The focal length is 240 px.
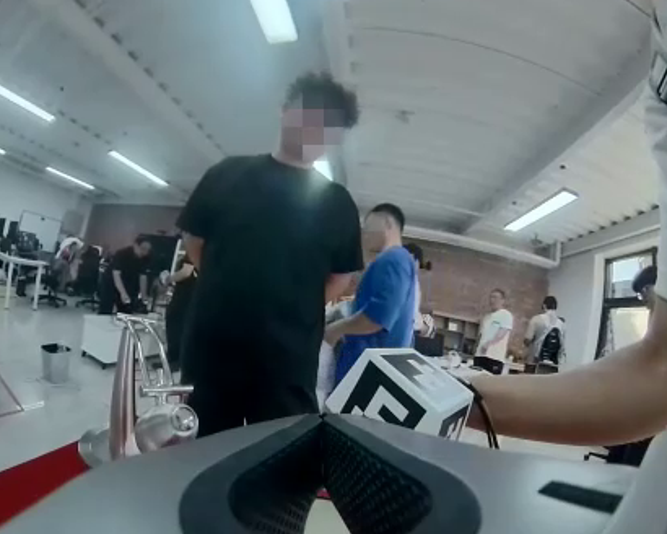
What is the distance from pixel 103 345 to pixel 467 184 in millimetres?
4693

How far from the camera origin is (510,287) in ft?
12.790

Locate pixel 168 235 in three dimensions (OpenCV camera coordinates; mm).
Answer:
(-3243, -682, 4301)

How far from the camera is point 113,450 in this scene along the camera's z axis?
0.242 meters

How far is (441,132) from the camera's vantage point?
2265 millimetres

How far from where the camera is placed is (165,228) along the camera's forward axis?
430.2cm

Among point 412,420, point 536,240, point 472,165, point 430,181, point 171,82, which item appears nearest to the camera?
point 412,420

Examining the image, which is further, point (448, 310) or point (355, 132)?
point (448, 310)

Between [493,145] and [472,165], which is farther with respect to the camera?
[472,165]

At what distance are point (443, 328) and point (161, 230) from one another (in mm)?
5598

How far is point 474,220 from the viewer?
3624 mm

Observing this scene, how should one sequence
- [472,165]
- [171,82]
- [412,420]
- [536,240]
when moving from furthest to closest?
[536,240]
[472,165]
[171,82]
[412,420]

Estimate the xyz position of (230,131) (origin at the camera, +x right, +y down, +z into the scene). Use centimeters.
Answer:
(-130.0, -177.4, 284.1)

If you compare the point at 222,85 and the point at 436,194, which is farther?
the point at 436,194

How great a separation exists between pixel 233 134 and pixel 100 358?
3.091 metres

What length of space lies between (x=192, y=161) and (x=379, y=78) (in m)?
3.241

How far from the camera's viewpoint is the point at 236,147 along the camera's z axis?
3.225 meters

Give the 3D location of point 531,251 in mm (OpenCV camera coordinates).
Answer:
(3542, -340, 3803)

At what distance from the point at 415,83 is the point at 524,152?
1.355m

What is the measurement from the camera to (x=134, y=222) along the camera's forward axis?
14.165 ft

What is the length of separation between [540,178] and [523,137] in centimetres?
44.9

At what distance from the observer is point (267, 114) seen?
8.176 ft

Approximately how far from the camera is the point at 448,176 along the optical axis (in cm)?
297.7
